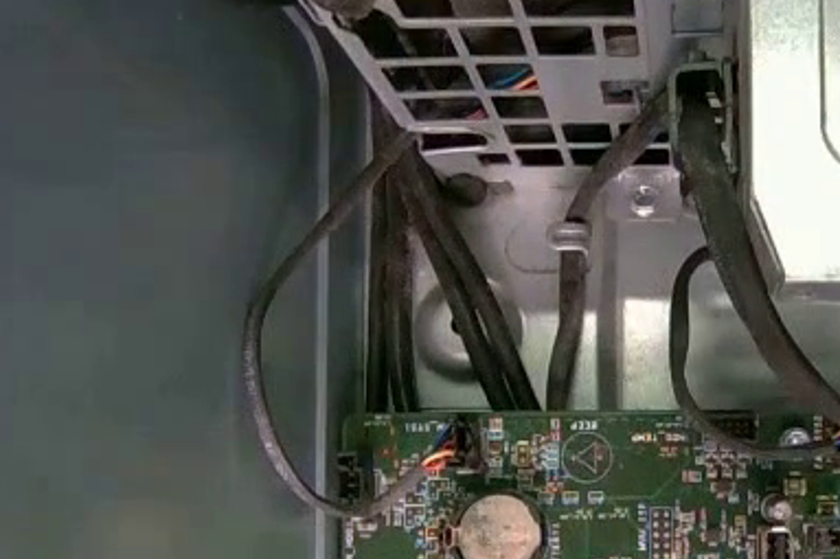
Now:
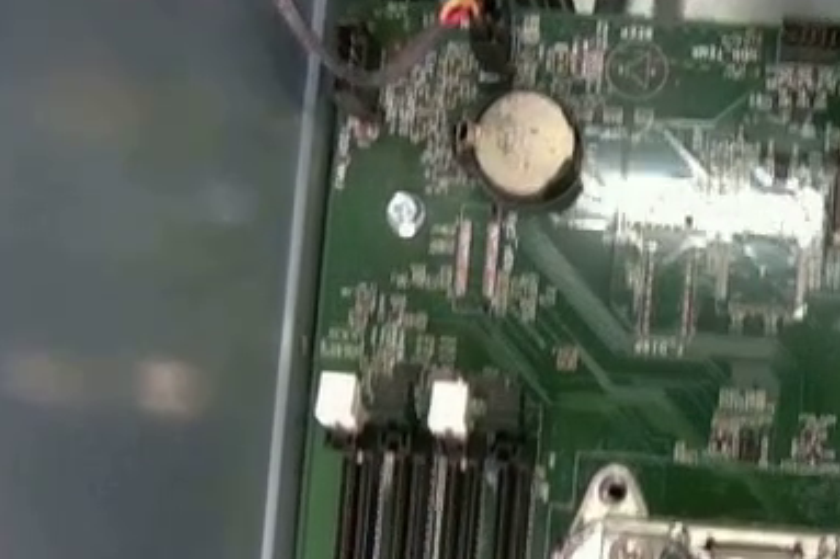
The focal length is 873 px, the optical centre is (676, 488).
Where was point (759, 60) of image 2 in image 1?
[688, 440]
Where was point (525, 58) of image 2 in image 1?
[493, 453]
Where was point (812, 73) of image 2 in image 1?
[732, 449]
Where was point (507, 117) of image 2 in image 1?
[483, 517]
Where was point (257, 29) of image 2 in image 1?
[276, 497]
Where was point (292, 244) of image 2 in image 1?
out of view
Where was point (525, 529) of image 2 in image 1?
out of view
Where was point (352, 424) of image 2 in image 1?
out of view
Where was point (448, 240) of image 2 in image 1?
out of view
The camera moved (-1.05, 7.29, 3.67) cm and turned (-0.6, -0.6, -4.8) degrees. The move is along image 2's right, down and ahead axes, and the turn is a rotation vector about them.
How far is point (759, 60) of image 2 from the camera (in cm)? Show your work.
In image 1: (688, 440)
Lens distortion: small
Corrected for the turn = (688, 440) rotated by (0.6, 0.6, 4.8) degrees = (702, 432)
Shift in y = 432 − 60 = 372 px
Pixels from centre = 432 − 488 = -56 px
Depth = (focal length × move down − pixels from centre × move ahead) / shift = (873 × 7.29 − (-56) × 3.67) / 372 = (6364.17 − (-205.52)) / 372 = 6569.69 / 372 = 17.7 cm
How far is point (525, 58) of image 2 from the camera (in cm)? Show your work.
In image 1: (493, 453)
Lens distortion: small
Corrected for the turn = (493, 453) rotated by (0.6, 0.6, 4.8) degrees = (506, 429)
Shift in y = 429 − 58 = 371 px
Pixels from centre = 429 − 488 = -59 px
Depth = (focal length × move down − pixels from centre × move ahead) / shift = (873 × 7.29 − (-59) × 3.67) / 371 = (6364.17 − (-216.53)) / 371 = 6580.7 / 371 = 17.7 cm
